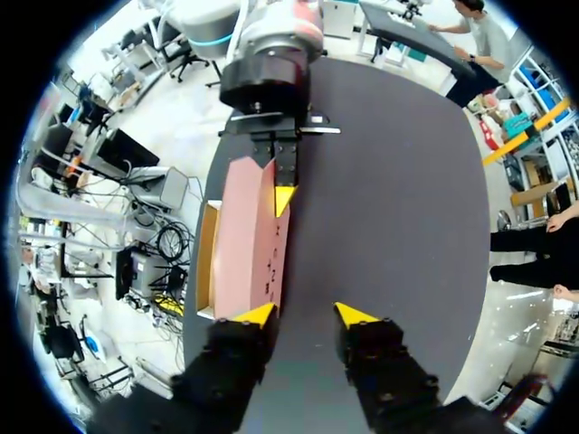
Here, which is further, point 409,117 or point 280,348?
point 409,117

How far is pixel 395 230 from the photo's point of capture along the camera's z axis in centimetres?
32.4

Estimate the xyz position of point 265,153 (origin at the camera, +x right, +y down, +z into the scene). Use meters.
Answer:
(-0.040, -0.084, 0.188)

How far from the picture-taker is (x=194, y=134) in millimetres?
1208

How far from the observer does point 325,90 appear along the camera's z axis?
1.223 ft

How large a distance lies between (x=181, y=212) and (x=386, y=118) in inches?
47.05

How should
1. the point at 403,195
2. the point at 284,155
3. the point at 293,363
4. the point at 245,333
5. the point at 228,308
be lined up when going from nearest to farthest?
the point at 245,333, the point at 228,308, the point at 284,155, the point at 293,363, the point at 403,195

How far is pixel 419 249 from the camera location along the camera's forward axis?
31.8 centimetres

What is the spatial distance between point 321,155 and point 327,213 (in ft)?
0.390

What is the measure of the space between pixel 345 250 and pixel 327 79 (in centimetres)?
44.4

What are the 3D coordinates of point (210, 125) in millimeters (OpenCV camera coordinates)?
(-740, -856, 1212)

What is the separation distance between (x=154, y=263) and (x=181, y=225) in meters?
0.294

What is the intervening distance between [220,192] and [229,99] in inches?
9.76

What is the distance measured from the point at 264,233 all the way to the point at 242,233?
29 millimetres

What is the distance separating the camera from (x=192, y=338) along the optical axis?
30.4cm

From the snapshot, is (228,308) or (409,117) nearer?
(228,308)

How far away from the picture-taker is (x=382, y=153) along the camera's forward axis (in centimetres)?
34.6

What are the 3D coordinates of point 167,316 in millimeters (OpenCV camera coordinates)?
(-989, 617, 1030)

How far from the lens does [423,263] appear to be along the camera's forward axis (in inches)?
12.35

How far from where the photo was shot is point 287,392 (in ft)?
0.932

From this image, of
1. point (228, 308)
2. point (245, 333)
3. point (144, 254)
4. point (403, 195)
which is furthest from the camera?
point (144, 254)

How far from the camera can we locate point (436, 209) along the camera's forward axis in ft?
1.076

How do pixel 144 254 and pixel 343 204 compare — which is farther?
pixel 144 254
